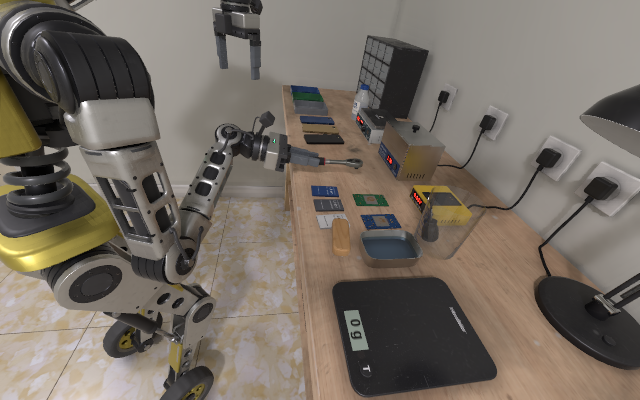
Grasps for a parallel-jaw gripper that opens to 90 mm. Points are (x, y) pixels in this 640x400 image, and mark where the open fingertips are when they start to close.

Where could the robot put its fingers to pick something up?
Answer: [[325, 240], [352, 244]]

